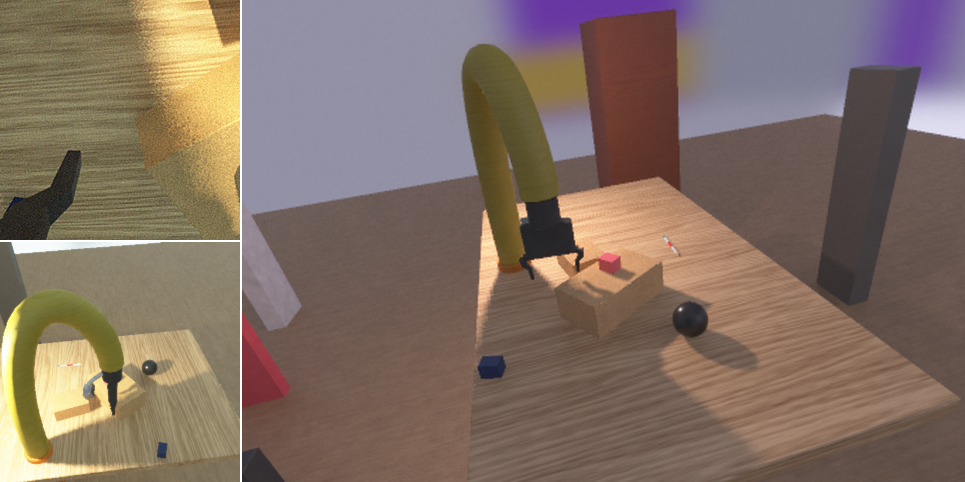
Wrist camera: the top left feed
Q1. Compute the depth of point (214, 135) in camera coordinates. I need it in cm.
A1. 11.8 cm

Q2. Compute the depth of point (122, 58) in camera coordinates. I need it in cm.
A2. 17.0 cm

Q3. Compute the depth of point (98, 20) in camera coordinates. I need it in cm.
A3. 15.5 cm

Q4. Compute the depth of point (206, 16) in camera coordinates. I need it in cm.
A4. 15.7 cm

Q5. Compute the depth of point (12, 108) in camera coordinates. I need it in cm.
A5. 18.8 cm

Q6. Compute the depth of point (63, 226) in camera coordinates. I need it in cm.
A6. 26.8 cm

